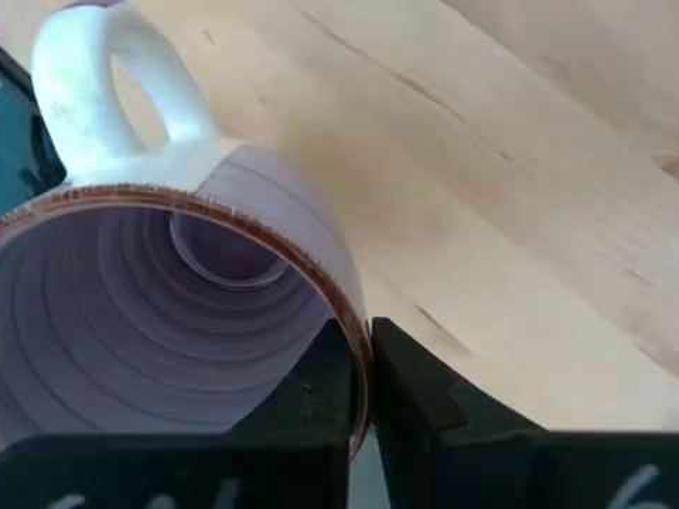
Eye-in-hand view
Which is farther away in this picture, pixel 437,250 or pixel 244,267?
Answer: pixel 437,250
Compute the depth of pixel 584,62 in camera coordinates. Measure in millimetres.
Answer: around 134 mm
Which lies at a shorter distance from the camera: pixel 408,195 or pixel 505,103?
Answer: pixel 505,103
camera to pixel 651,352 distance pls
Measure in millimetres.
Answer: around 156 mm
